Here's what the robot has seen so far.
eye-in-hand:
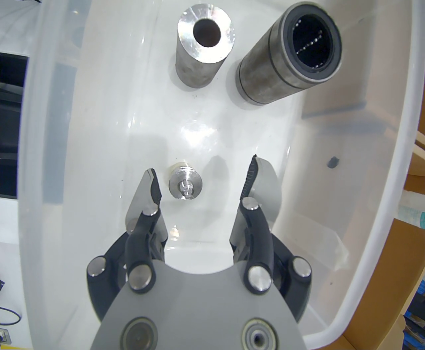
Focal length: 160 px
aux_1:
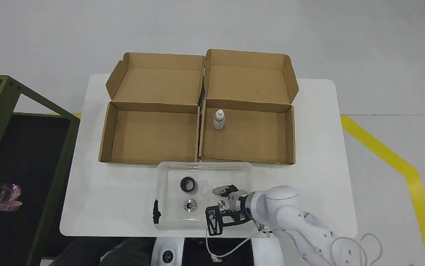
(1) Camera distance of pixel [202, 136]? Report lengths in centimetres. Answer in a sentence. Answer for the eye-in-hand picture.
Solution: The depth is 16.0 cm.
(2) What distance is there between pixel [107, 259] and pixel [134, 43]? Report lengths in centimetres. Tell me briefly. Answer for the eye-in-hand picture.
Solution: Roughly 16.7 cm in a straight line.
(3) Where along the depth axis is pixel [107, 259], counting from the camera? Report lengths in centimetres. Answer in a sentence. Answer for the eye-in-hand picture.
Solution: The camera is 6.9 cm from pixel [107, 259].
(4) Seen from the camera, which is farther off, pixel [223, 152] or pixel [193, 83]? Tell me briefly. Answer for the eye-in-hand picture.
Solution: Pixel [223, 152], by depth.
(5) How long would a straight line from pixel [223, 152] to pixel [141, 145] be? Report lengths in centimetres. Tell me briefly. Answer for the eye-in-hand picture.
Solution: Estimated: 8.1 cm.
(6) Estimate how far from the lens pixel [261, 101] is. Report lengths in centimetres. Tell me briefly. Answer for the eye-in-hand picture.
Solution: Close to 15.1 cm.
